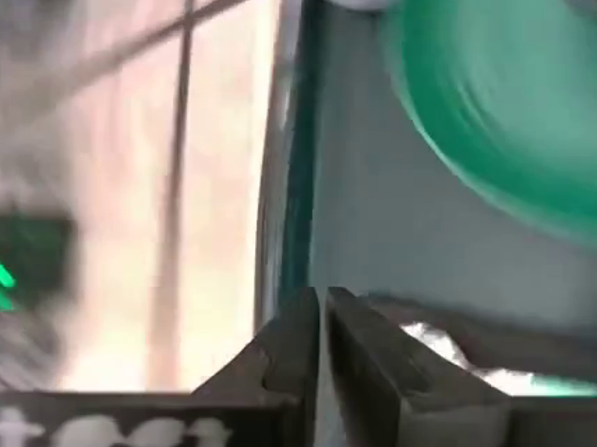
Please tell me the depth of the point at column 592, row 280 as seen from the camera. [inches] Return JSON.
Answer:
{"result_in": 8.1}
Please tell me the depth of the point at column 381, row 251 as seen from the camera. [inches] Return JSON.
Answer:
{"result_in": 10.9}
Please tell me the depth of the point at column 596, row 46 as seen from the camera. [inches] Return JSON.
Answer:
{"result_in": 8.3}
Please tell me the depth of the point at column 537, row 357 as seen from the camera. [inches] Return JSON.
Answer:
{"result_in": 8.6}
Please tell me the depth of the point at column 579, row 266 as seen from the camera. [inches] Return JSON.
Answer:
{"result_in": 8.3}
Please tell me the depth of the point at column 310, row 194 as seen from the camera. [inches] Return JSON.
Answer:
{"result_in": 12.3}
